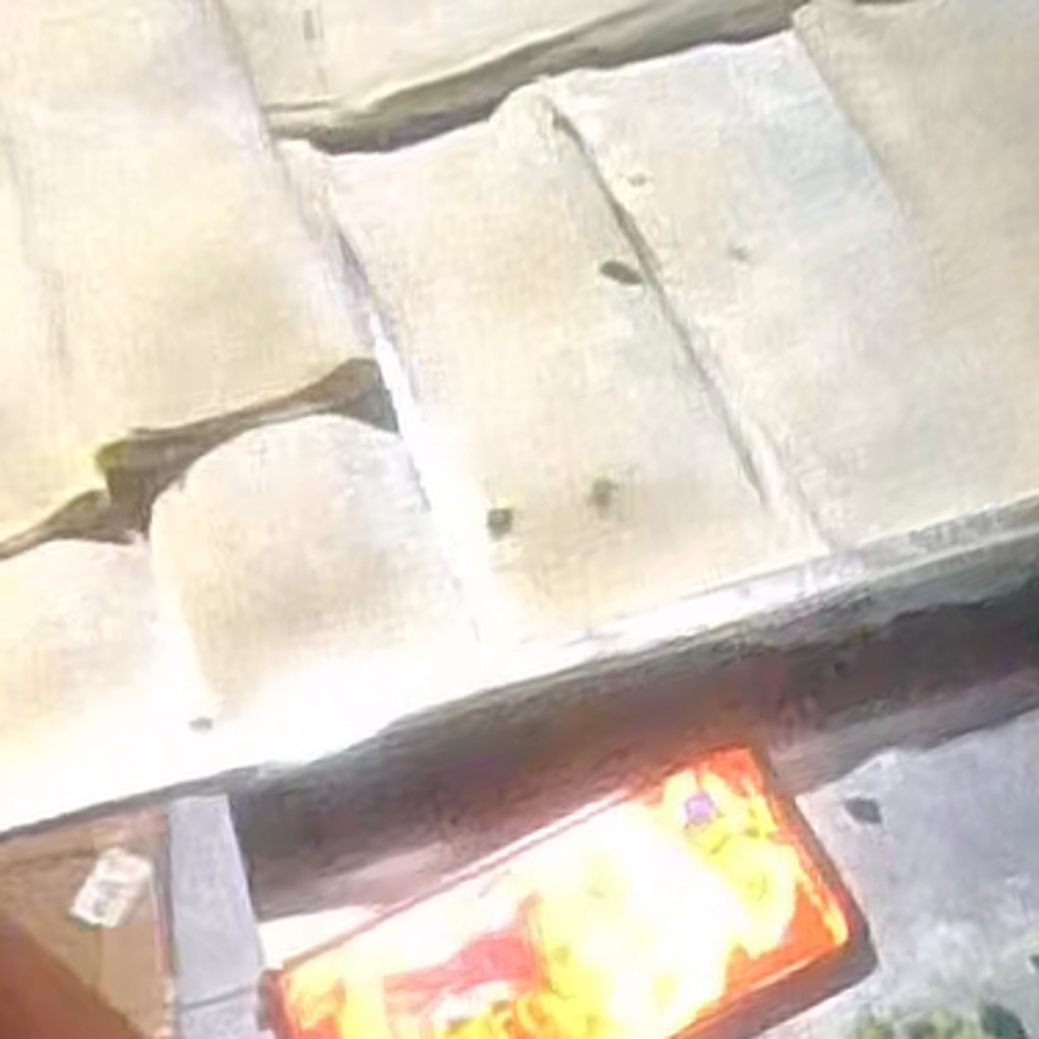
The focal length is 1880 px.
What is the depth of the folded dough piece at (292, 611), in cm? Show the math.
Opposite edges: (247, 429), (352, 745)
Actual span ≈ 10.1 cm
Span in the image = √((352 − 247)² + (745 − 429)²) = 333 px
Distance from the camera = focal length × actual span ÷ span in the image = 1880 × 10.1 ÷ 333 = 57.0 cm
